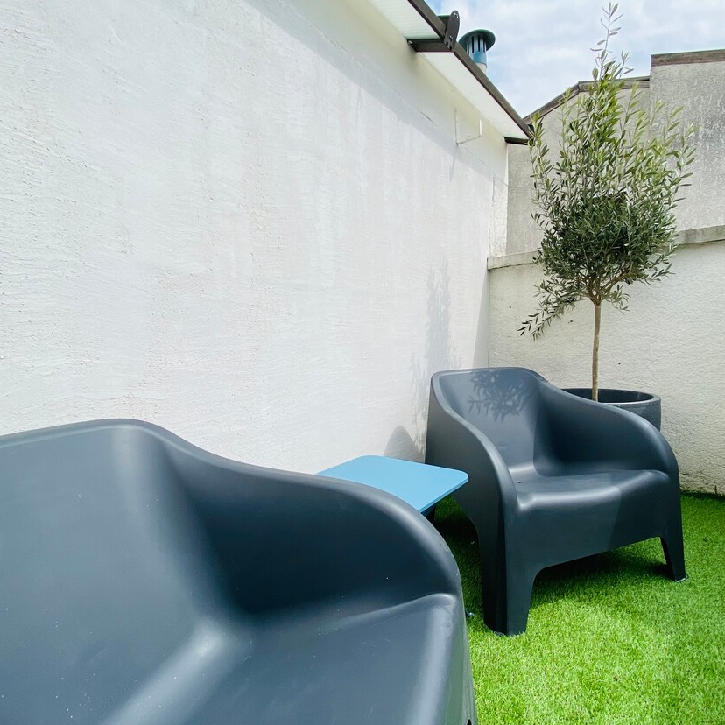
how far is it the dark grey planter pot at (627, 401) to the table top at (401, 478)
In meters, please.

1.14

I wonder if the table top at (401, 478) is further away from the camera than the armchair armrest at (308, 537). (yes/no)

yes

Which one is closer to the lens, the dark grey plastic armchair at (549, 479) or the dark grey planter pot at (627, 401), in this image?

dark grey plastic armchair

